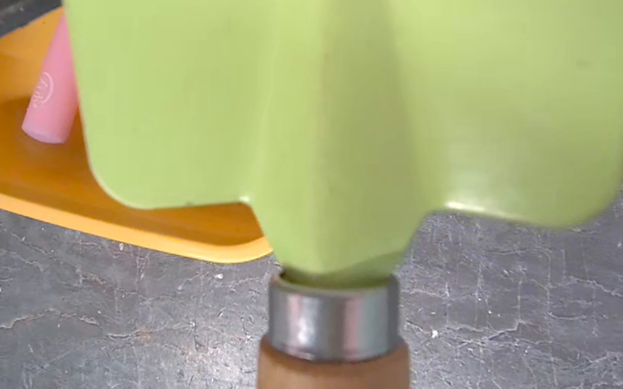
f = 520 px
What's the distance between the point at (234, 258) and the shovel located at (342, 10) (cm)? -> It's about 19.1 centimeters.
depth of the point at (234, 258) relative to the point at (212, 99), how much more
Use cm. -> Estimated 17.5 centimeters.
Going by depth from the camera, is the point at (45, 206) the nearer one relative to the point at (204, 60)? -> no
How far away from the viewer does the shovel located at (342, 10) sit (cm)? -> Approximately 5.9 centimeters.
